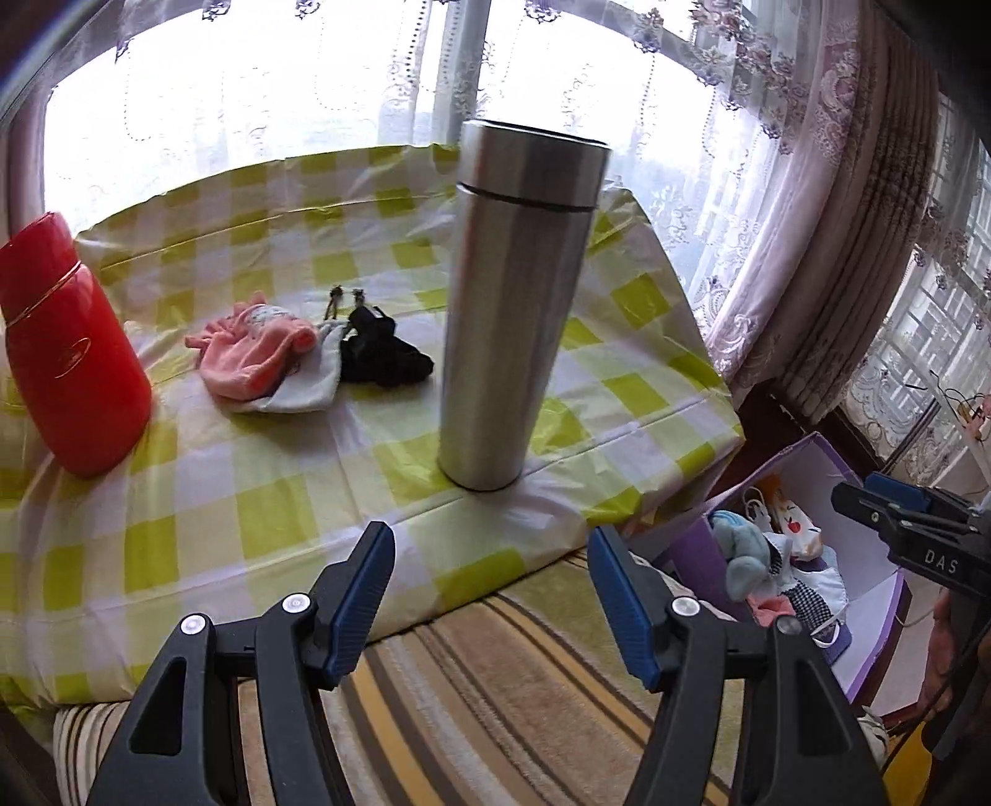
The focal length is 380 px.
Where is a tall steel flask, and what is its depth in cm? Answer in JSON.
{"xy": [517, 299], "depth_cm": 15.9}
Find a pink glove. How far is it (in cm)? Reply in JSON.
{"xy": [251, 356], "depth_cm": 28.8}
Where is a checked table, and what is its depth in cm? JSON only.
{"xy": [247, 495], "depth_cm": 23.2}
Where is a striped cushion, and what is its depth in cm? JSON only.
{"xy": [496, 681], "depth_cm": 14.8}
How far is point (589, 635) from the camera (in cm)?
16.6
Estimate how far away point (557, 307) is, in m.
0.169
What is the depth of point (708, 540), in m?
0.247
